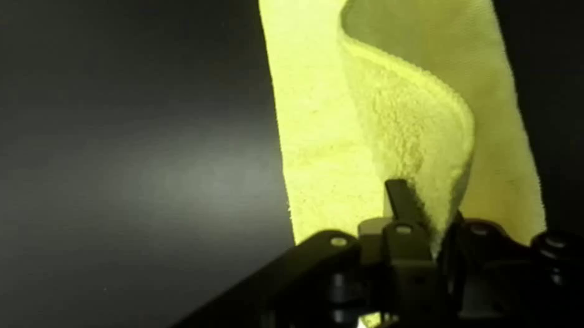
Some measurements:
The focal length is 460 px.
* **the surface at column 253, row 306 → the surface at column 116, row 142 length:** 36.7 centimetres
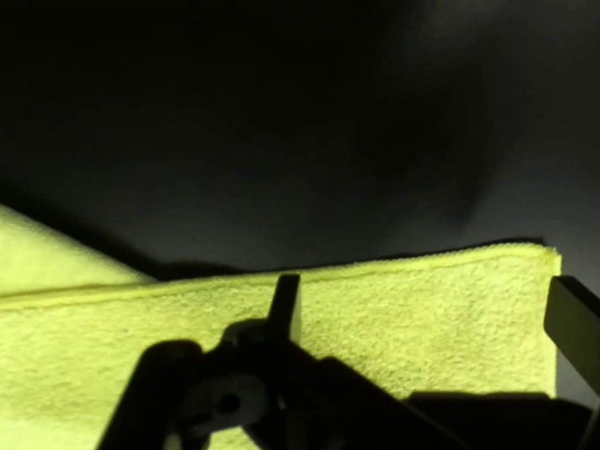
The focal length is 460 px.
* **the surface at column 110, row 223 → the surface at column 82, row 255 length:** 2.0 centimetres
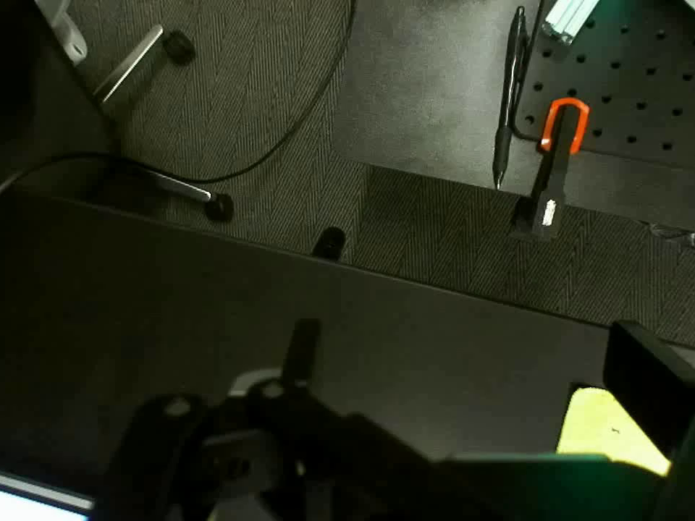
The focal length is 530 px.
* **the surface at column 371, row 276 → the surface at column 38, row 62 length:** 70.0 centimetres
